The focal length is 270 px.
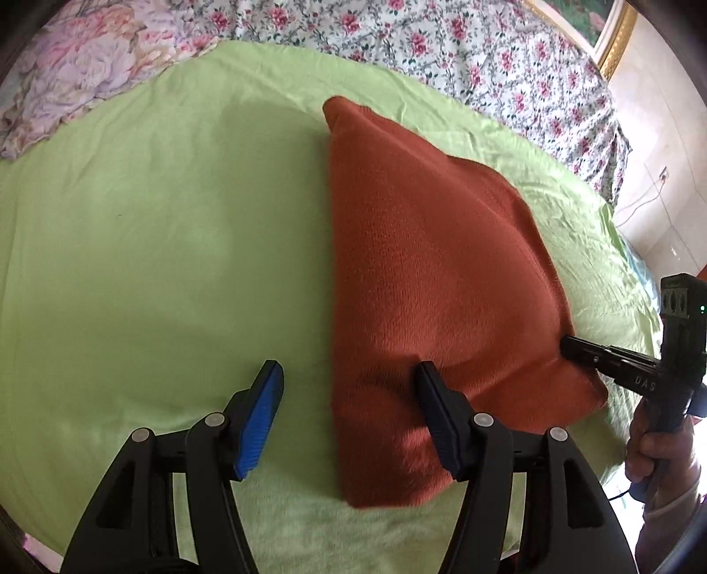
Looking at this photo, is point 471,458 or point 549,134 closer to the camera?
point 471,458

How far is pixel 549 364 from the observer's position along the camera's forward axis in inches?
6.86

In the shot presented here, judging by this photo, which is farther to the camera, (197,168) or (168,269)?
(197,168)

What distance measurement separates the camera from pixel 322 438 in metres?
0.115

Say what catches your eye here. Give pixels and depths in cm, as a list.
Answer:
- rust-red cloth (424,283): 14.2 cm
- green sheet (168,247): 15.3 cm

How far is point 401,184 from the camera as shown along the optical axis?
6.76 inches

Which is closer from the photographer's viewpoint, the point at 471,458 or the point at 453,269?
the point at 471,458

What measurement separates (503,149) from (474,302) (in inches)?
19.43

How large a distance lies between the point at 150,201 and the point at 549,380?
13.86 inches

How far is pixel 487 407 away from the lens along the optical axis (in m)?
0.139

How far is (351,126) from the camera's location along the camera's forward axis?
0.638 ft

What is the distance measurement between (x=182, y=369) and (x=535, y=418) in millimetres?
221

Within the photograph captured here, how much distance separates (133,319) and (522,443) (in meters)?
0.188

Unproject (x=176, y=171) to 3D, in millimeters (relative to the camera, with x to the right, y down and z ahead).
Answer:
(-155, -112, 191)

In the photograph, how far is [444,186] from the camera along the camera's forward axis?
19.1 centimetres

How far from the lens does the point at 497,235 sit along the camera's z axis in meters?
0.187

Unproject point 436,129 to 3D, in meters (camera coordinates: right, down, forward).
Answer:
(0.148, -0.282, 0.383)

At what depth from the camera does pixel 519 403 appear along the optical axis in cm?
14.8
